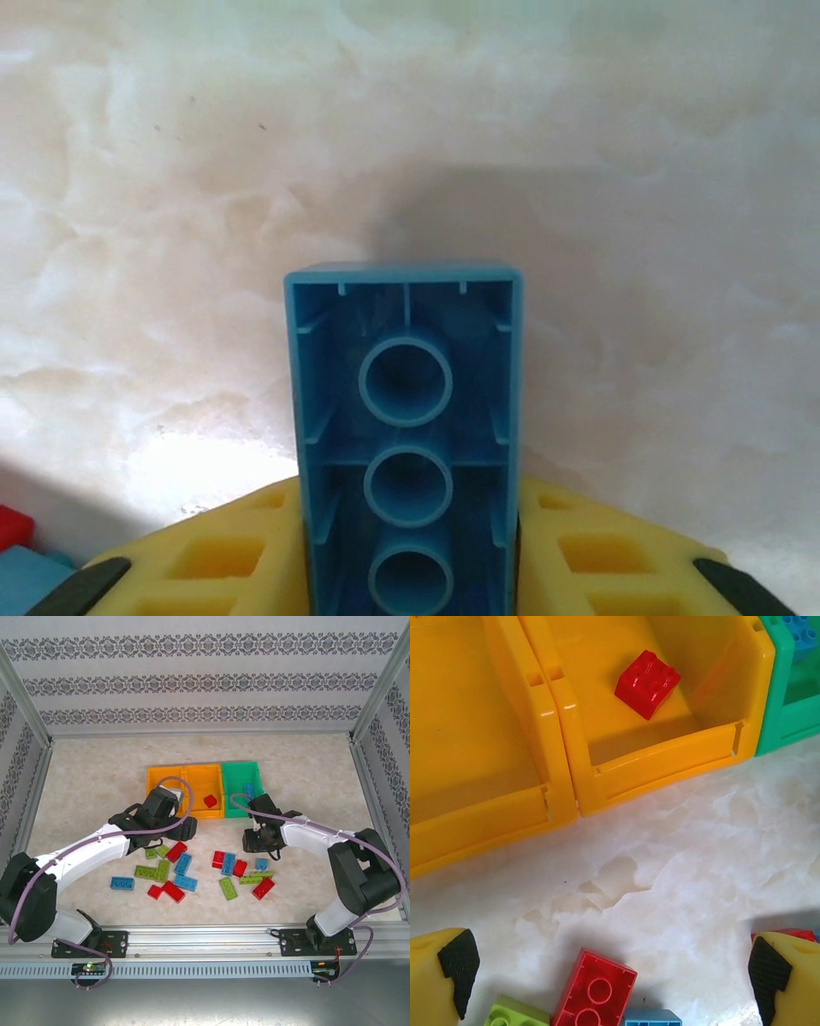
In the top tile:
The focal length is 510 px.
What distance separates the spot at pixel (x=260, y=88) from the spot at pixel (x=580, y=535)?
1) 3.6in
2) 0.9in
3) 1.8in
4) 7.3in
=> 1
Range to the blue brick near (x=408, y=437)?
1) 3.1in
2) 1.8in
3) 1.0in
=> 1
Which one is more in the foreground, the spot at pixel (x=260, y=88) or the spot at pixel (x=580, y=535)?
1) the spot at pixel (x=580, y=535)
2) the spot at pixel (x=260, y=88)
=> 1
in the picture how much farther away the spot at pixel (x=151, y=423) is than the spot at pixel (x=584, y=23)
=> 0.9in
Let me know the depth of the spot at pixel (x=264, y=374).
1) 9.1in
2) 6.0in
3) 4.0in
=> 3
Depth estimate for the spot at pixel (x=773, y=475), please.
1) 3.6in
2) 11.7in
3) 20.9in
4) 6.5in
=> 1
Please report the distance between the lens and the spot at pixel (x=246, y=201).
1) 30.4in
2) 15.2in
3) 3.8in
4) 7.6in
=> 3
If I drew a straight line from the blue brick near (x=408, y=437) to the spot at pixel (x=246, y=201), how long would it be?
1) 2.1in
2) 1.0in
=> 1
